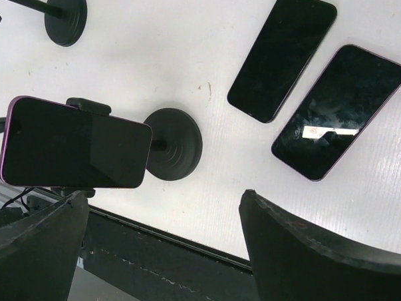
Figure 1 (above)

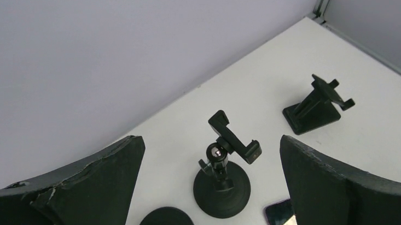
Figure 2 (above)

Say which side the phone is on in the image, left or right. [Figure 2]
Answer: right
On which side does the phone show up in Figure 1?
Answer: right
